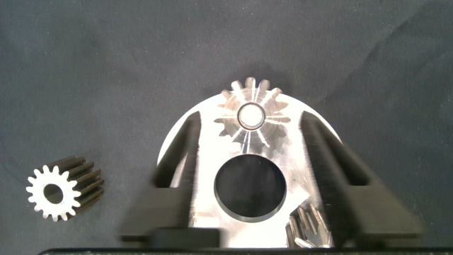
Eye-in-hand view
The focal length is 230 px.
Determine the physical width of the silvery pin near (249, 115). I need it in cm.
Probably around 1.4 cm.
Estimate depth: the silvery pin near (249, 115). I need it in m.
The depth is 0.118 m.
